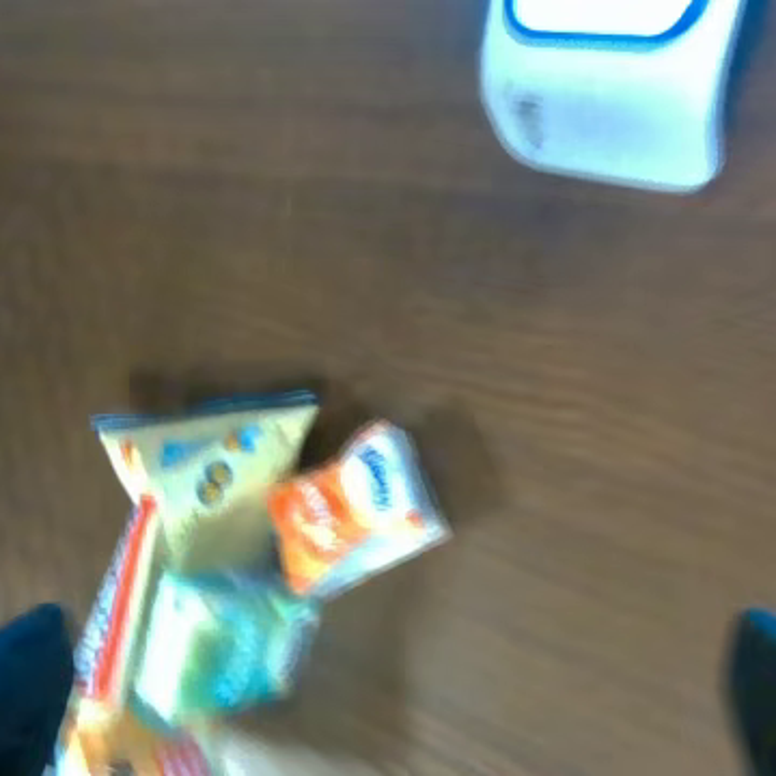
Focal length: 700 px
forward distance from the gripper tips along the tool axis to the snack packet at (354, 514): 7 in
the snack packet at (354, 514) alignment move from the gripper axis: 1 in to the left, 4 in down
